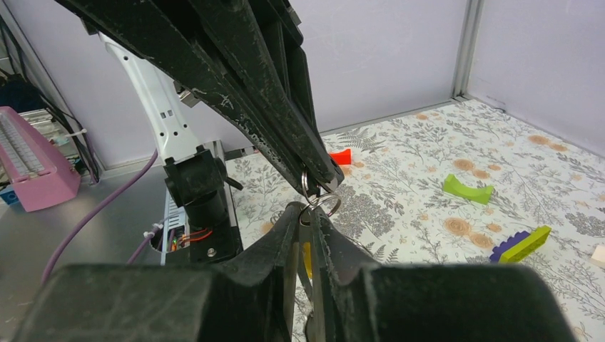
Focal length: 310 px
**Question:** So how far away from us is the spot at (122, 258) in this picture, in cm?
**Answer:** roughly 51.0 cm

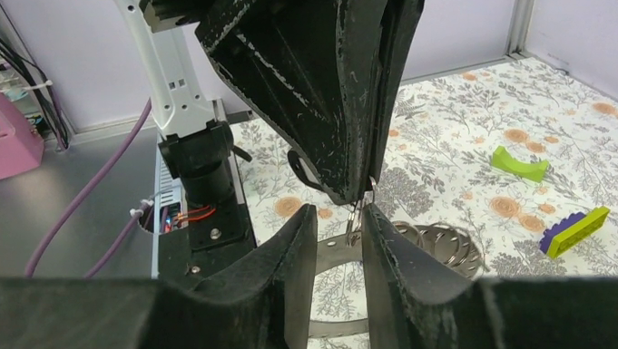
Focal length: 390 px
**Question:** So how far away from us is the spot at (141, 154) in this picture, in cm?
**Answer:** roughly 71.2 cm

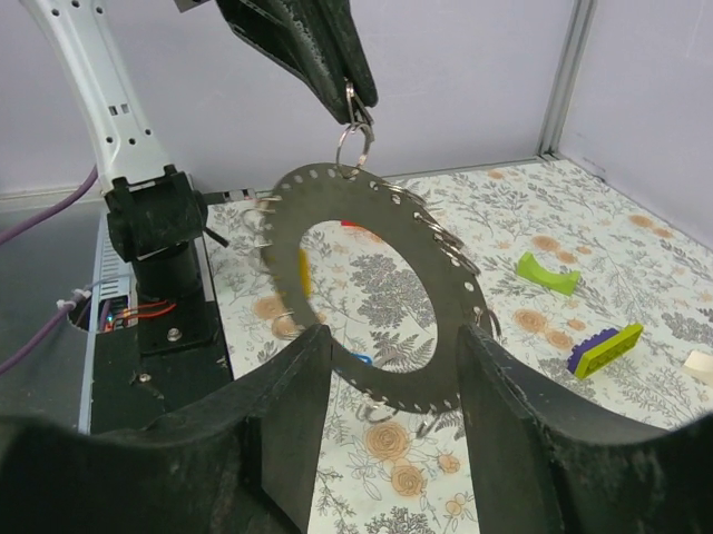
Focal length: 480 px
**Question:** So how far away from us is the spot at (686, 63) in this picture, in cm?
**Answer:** roughly 70.5 cm

